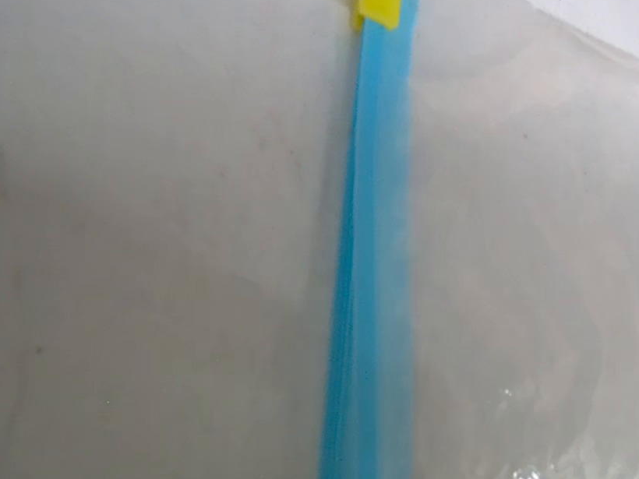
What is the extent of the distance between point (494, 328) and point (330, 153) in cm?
5.2

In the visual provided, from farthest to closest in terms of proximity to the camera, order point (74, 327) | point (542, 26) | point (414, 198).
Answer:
point (542, 26)
point (414, 198)
point (74, 327)

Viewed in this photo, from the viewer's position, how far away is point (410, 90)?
12.1 centimetres

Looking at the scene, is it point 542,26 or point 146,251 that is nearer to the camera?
point 146,251

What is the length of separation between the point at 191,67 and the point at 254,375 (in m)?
0.053

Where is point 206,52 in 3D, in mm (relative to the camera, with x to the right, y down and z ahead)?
(-18, -31, 109)

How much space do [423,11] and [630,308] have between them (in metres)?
0.092

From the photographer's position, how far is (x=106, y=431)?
9.5 centimetres

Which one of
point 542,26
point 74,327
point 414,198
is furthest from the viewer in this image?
point 542,26

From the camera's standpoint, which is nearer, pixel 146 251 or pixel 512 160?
pixel 146 251

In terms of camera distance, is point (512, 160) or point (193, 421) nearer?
point (193, 421)

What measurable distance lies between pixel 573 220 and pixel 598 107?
0.117 feet

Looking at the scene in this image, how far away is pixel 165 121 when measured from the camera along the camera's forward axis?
0.105m

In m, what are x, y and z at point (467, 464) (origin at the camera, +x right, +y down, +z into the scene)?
(0.032, 0.047, 0.111)

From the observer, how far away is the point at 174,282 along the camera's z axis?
10.2cm

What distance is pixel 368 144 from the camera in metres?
0.116

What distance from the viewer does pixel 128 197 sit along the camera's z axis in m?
0.102

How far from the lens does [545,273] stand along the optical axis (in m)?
0.124

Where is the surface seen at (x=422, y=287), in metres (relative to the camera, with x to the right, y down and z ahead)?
(0.023, 0.010, 0.115)

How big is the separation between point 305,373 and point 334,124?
47mm

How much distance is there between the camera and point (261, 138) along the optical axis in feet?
0.360

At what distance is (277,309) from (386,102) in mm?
48

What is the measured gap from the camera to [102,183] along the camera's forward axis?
0.101 m
